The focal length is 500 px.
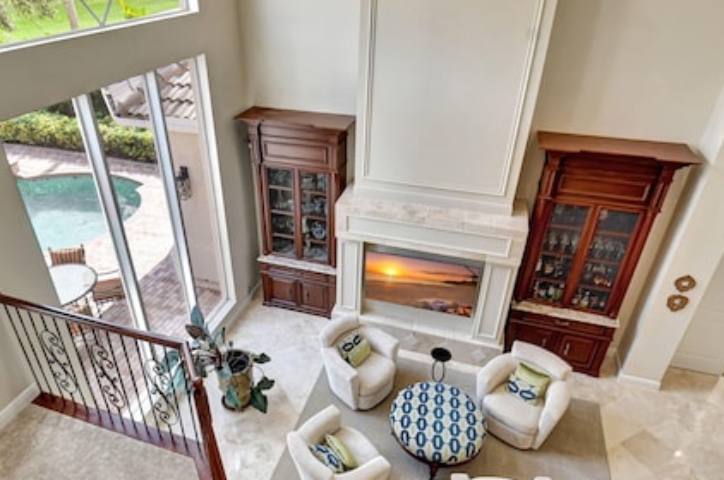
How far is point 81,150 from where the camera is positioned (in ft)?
12.3

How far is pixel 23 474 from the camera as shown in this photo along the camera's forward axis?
304 cm

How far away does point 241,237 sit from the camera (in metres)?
6.02

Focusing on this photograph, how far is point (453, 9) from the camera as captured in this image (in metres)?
4.43

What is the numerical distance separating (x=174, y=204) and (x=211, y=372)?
72.7 inches

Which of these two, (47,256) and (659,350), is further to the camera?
(659,350)

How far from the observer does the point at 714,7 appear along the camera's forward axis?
14.5 ft

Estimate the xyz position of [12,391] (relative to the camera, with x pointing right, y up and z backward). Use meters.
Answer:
(-2.47, -1.07, -3.32)

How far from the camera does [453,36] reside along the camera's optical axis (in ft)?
14.9

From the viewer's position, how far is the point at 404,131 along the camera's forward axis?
5.03 metres

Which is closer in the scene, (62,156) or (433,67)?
(62,156)

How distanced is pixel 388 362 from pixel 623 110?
3267 mm

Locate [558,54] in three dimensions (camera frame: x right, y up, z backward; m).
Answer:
(1.78, 1.70, -4.84)

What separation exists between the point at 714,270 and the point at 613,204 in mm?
1131

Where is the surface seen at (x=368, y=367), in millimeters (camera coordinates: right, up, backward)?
(42, -1293, -5076)

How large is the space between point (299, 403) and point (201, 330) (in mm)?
1325

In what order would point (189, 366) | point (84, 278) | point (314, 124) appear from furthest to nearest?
point (314, 124)
point (84, 278)
point (189, 366)

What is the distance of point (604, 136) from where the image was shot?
508 centimetres

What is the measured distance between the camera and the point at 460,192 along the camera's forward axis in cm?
519

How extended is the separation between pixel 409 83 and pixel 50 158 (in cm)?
312

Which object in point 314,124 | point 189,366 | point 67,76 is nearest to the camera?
point 189,366

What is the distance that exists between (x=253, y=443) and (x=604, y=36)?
16.0 feet

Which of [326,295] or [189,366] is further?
[326,295]
